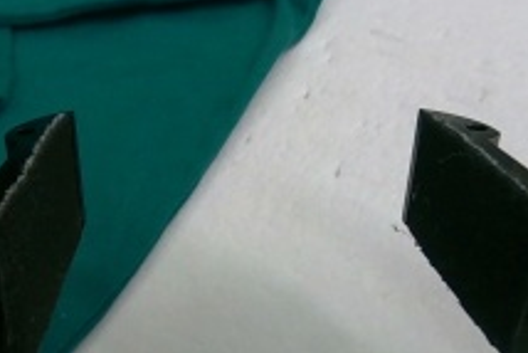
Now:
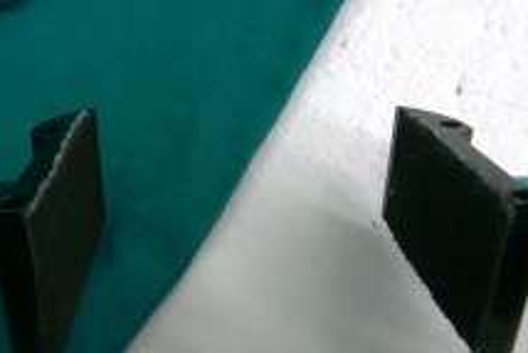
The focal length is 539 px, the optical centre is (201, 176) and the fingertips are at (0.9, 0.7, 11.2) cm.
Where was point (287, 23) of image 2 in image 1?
[203, 124]
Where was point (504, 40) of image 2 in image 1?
[376, 135]
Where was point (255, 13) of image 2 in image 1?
[178, 117]
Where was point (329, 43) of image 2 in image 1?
[236, 139]
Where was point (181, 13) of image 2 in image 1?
[121, 118]
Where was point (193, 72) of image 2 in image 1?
[125, 163]
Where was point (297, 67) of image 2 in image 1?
[206, 158]
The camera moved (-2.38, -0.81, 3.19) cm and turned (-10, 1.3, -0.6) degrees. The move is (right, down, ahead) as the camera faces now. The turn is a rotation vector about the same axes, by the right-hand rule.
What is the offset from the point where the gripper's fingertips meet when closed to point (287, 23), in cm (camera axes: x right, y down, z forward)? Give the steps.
In image 1: (203, 124)
Lens distortion: small
Without the rotation = (203, 124) rotated by (10, -1.3, 0.6) degrees = (192, 26)
Shift in x = 192 - 287 = -95 px
Pixels from centre = 192 - 201 = -9 px
Depth = (focal length * move right - pixels from centre * move ahead) / shift = (539 * (-2.38) - (-9) * 3.19) / (-95) = (-1282.82 - (-28.71)) / (-95) = -1254.11 / (-95) = 13.2 cm
Right of the camera = (x - centre x) * depth / focal length = (287 - 201) * 13.2 / 539 = 2.1 cm
Down from the camera = (y - centre y) * depth / focal length = (23 - 176) * 13.2 / 539 = -3.7 cm
From the fingertips = (right, down, depth) - fingertips = (2.1, -3.7, 13.2) - (0.9, 0.7, 11.2) = (1.2, -4.4, 2.0) cm
Would closing now pinch that exact spot? no
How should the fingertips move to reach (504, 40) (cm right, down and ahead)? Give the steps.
In image 1: (376, 135)
Lens distortion: small
Without the rotation = (376, 135) rotated by (10, -1.3, 0.6) degrees = (368, 41)
Shift in x = 368 - 504 = -136 px
Pixels from centre = 368 - 201 = 167 px
Depth = (focal length * move right - pixels from centre * move ahead) / shift = (539 * (-2.38) - 167 * 3.19) / (-136) = (-1282.82 - 532.73) / (-136) = -1815.55 / (-136) = 13.3 cm
Right of the camera = (x - centre x) * depth / focal length = (504 - 201) * 13.3 / 539 = 7.5 cm
Down from the camera = (y - centre y) * depth / focal length = (40 - 176) * 13.3 / 539 = -3.4 cm
From the fingertips = (right, down, depth) - fingertips = (7.5, -3.4, 13.3) - (0.9, 0.7, 11.2) = (6.6, -4.1, 2.1) cm
Would closing now pinch that exact spot? no
